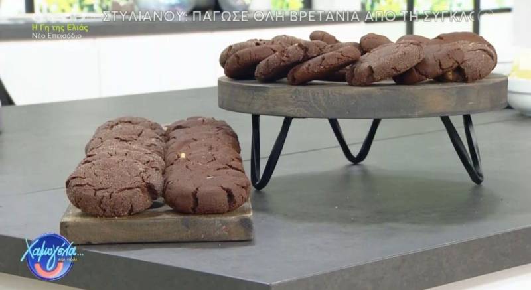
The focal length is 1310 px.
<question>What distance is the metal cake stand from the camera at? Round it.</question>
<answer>roughly 1.3 m</answer>
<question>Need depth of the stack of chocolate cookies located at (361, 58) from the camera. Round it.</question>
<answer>roughly 1.4 m</answer>
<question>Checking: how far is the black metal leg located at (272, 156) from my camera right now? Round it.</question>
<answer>roughly 1.5 m</answer>
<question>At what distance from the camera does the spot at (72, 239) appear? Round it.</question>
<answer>roughly 1.3 m</answer>
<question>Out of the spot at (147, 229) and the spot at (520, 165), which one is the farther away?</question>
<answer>the spot at (520, 165)</answer>
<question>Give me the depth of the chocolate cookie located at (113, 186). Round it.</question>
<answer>roughly 1.3 m</answer>
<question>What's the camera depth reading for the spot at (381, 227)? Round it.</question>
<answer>roughly 1.3 m</answer>
